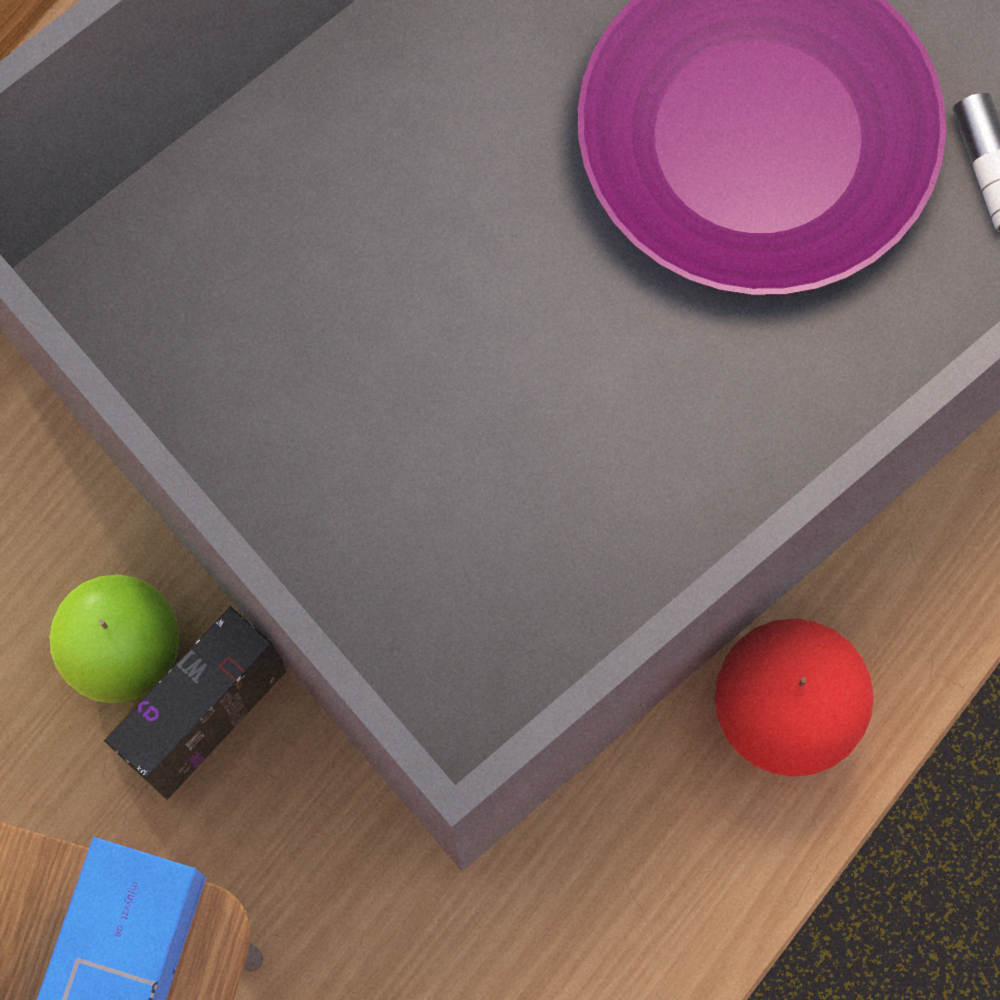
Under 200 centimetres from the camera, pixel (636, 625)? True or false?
True
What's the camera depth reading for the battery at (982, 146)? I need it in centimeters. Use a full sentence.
From the lens, the battery at (982, 146) is about 128 centimetres away.
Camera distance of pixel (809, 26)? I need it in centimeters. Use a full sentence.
The z-distance from the camera to pixel (809, 26) is 131 centimetres.
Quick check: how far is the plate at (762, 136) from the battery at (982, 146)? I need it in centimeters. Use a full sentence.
The direct distance between the plate at (762, 136) and the battery at (982, 146) works out to 11 centimetres.
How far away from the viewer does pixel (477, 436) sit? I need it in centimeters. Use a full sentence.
Relative to the camera, pixel (477, 436) sits at a depth of 126 centimetres.
